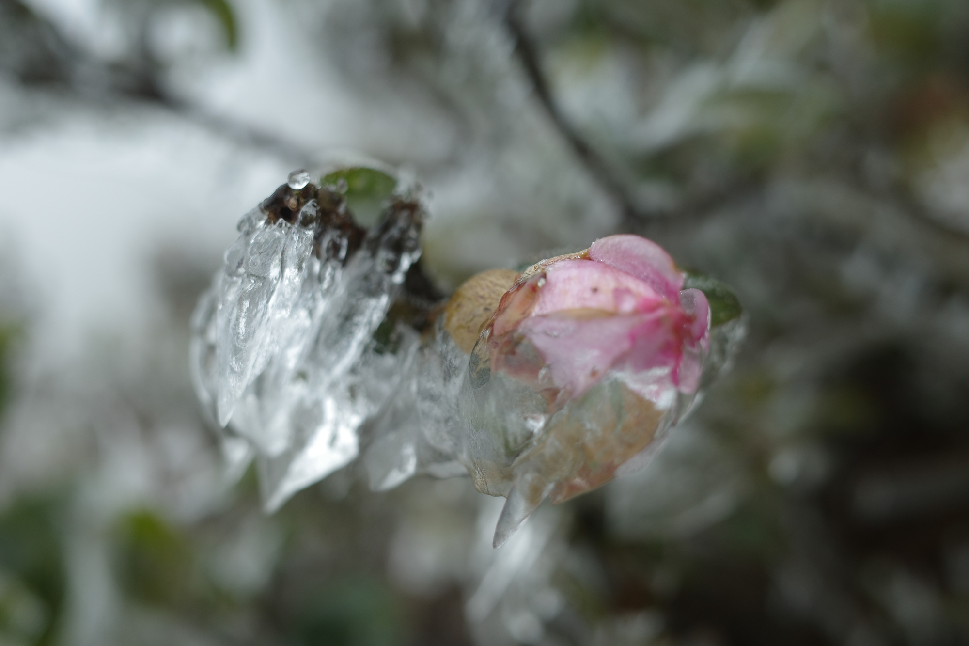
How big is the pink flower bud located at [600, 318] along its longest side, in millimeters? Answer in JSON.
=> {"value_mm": 24}
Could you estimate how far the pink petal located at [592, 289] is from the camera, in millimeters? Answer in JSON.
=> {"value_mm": 84}
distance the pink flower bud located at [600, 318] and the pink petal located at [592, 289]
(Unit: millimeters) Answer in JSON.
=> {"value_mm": 4}
